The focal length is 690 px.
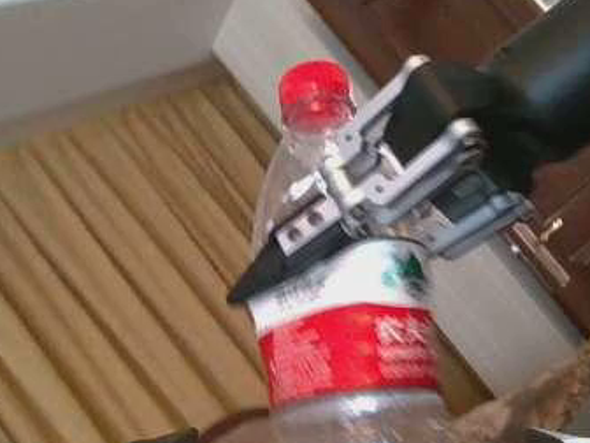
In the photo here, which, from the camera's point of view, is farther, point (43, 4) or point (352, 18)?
point (352, 18)

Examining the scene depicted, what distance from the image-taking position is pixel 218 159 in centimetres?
305.8

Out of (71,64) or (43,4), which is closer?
(43,4)

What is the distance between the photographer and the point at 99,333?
238.7 cm

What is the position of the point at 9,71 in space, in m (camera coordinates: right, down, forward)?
(-0.852, -0.446, 2.153)

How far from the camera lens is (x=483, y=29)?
97.09 inches

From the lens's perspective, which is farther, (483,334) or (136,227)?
(136,227)

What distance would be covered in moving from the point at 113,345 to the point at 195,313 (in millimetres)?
326

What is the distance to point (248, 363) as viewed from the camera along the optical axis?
98.90 inches

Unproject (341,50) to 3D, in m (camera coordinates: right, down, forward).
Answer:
(0.155, -0.552, 2.298)

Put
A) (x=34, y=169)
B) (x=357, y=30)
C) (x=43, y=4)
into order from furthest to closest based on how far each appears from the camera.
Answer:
(x=34, y=169) → (x=357, y=30) → (x=43, y=4)

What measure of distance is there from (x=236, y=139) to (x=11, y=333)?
1.331 metres

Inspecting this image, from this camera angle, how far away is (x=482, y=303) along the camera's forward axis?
230.4 cm

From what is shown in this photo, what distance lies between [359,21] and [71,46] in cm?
91.5

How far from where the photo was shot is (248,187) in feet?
9.808

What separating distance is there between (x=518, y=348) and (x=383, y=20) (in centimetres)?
118.4

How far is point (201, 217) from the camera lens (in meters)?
2.843

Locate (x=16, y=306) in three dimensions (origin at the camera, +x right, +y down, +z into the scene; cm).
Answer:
(-92.2, 28.6, 232.0)

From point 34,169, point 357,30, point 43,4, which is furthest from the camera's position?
point 34,169

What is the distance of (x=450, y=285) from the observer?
2.374 m

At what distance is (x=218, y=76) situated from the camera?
3.250 m

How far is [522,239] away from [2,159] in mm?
1855

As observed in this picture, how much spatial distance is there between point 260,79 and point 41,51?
80.2 cm
